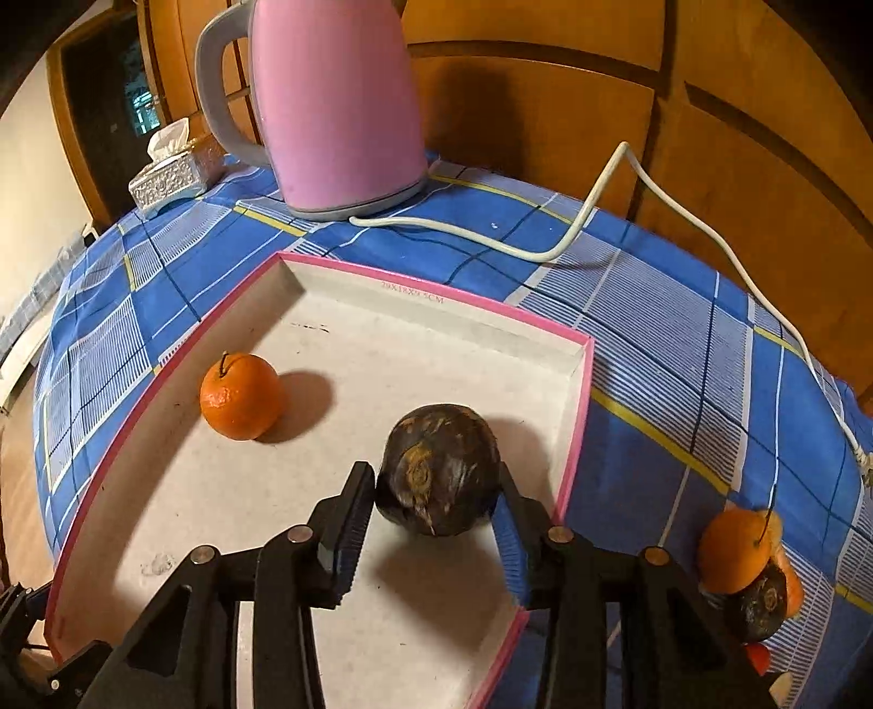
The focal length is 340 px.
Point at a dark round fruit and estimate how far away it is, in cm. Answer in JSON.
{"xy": [440, 469], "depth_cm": 9.9}
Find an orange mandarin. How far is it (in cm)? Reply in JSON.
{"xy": [240, 397], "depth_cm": 12.1}
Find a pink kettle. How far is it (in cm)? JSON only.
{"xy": [333, 104], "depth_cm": 17.8}
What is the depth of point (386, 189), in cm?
24.6
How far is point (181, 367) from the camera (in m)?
0.142
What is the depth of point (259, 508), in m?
0.124
